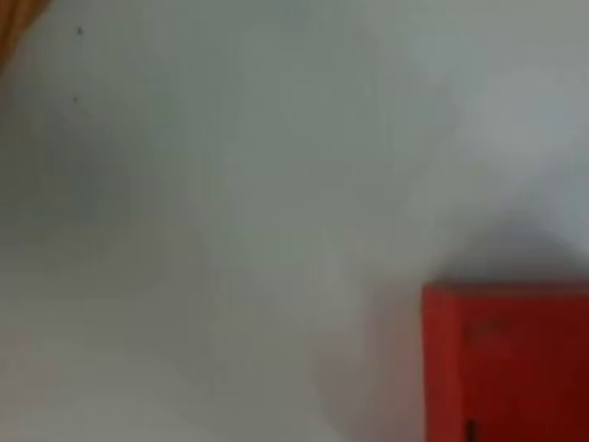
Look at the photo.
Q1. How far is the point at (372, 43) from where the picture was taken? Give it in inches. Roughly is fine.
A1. 9

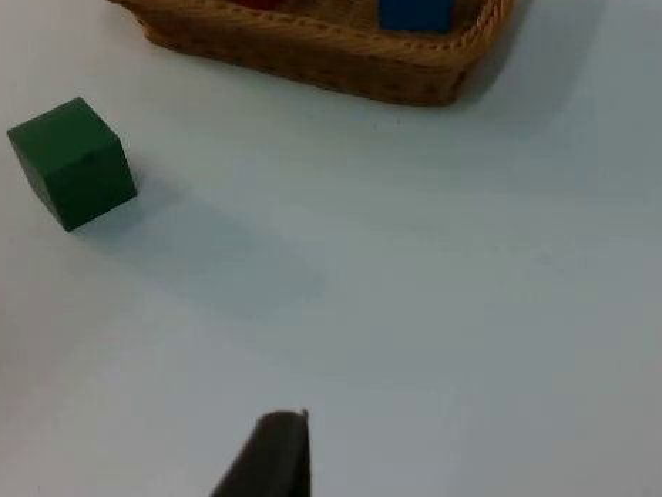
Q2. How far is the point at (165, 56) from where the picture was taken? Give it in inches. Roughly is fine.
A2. 25

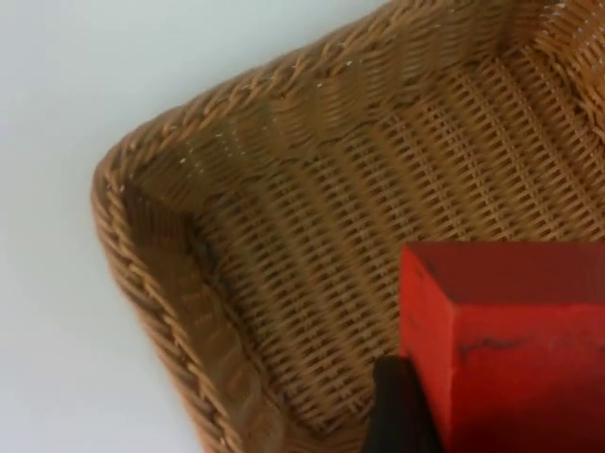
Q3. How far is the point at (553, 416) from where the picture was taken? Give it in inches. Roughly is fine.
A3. 3

